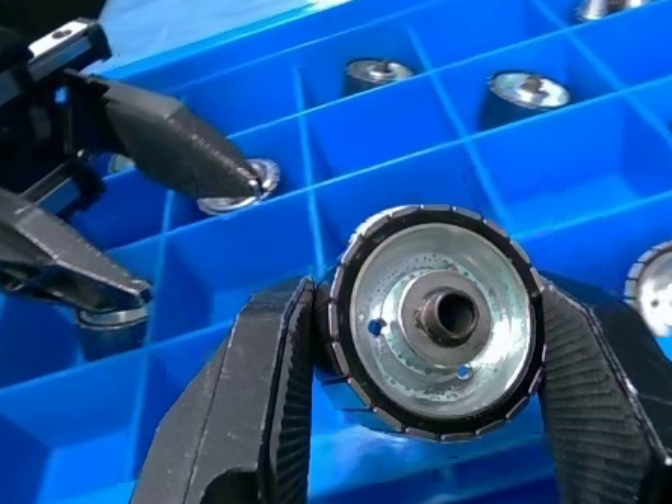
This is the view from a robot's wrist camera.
The surface at [373, 68] appears at a camera distance of 25.9 cm.
The real-world distance between the surface at [245, 386] and the metal roller at [435, 320] is approximately 3.6 cm.
From where the picture was taken, the metal roller at [435, 320] is about 9.4 cm away.
The depth of the surface at [245, 386] is 7.1 cm.
The surface at [132, 123] is at a depth of 16.7 cm.
